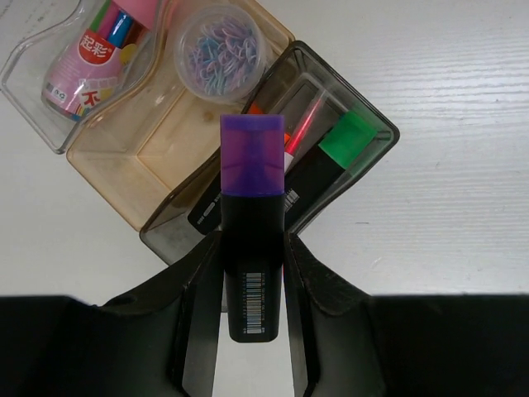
Prompt: From this vantage point, how far off is the green-ended highlighter at (331, 157)?
Response: 22.1 centimeters

Prompt: From this vantage point, how far off is the purple-ended highlighter at (252, 140)?
Response: 12.0 centimeters

Prompt: Does the purple-ended highlighter at (252, 140) stretch wider than 5 centimeters? Answer yes or no.
Response: no

